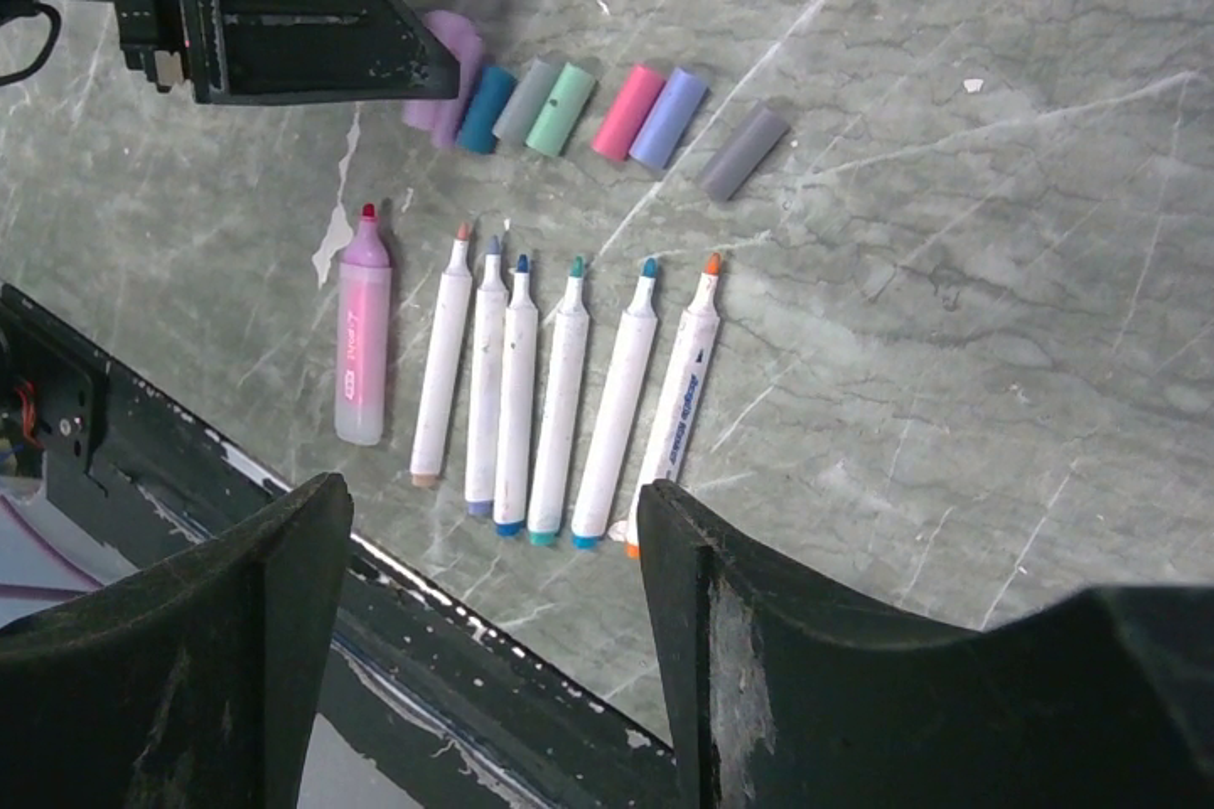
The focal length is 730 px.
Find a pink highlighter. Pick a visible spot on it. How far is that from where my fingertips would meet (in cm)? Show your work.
Where the fingertips would meet: pixel (494, 493), depth ≈ 14.9 cm
Pink highlighter: pixel (363, 337), depth ≈ 30.9 cm
Ahead = object depth - fingertip depth = 30.9 - 14.9 = 16.0 cm
Right of the fingertips ≈ -6.1 cm
Down from the fingertips ≈ -4.5 cm
Distance = √(ahead² + right² + down²) = √(16.0² + (-6.1)² + (-4.5)²) = 17.7 cm
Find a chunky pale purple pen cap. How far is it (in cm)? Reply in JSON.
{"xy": [759, 130], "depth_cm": 22.2}
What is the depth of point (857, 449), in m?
0.233
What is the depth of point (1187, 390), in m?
0.190
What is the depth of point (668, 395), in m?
0.252
